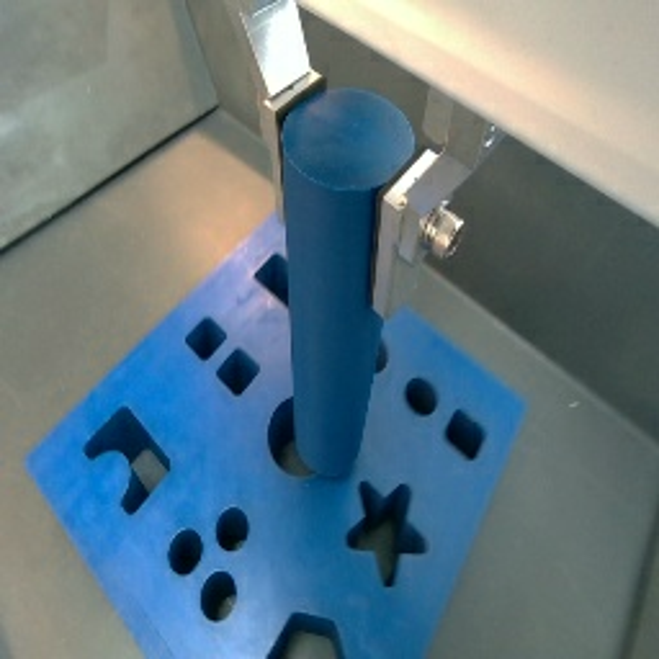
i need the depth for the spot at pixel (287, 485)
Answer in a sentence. The spot at pixel (287, 485) has a depth from the camera of 24.0cm.
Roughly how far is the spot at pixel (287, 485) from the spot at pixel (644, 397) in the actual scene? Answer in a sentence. As the crow flies, the spot at pixel (287, 485) to the spot at pixel (644, 397) is 28.1cm.
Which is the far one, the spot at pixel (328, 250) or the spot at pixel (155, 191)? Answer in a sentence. Comparing the spot at pixel (155, 191) and the spot at pixel (328, 250), the more distant object is the spot at pixel (155, 191).
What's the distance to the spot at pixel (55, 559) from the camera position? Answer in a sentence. The distance from the camera to the spot at pixel (55, 559) is 26.4cm.
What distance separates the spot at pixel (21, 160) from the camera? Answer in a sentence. From where the picture was taken, the spot at pixel (21, 160) is about 39.0cm away.
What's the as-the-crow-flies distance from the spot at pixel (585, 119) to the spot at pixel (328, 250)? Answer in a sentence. Taking depth into account, the spot at pixel (585, 119) and the spot at pixel (328, 250) are 7.1cm apart.
